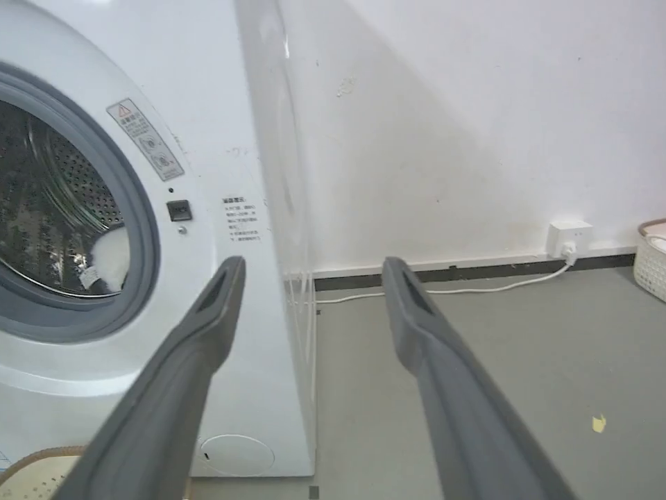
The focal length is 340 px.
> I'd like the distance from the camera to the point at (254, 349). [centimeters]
40.1
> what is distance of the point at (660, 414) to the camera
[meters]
0.615
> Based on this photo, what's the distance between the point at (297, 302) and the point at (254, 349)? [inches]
3.9
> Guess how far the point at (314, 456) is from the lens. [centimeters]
53.8
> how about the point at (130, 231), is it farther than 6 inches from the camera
Yes.
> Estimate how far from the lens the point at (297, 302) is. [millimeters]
475
